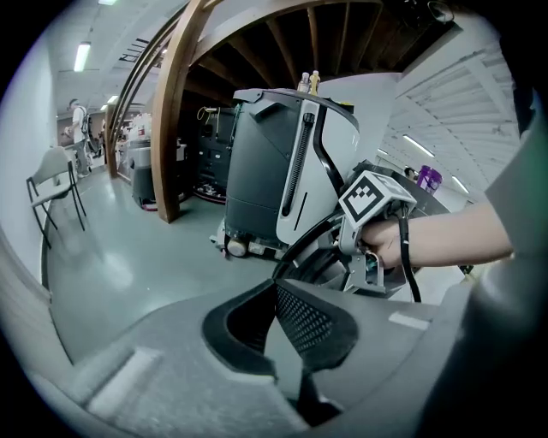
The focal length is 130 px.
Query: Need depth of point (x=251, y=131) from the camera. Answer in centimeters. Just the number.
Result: 53.4
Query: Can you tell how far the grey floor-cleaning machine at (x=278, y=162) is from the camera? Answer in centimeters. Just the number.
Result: 58.6
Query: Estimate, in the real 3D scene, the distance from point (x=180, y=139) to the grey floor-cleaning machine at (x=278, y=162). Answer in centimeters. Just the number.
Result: 118.1
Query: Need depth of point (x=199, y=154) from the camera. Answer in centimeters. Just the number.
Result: 123.3
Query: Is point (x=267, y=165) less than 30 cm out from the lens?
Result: No
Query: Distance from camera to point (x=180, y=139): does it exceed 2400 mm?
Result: No
